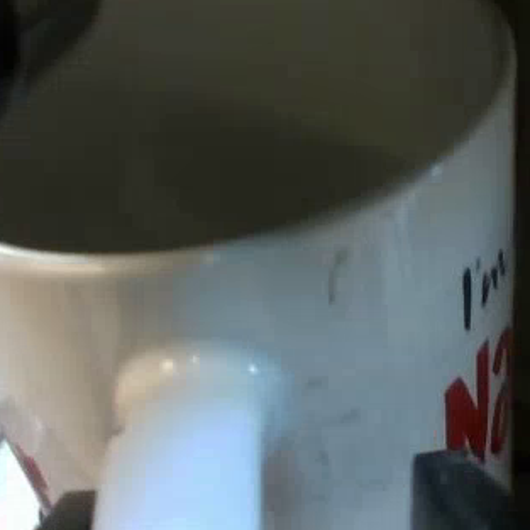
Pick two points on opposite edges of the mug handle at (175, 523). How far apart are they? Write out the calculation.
True size ≈ 1.7 cm
Endpoints: (95, 520), (259, 527)
Size in pixels = √((259 - 95)² + (527 - 520)²) = 164 px
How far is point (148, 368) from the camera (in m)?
0.111
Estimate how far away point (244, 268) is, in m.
0.105
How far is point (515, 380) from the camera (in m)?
0.210
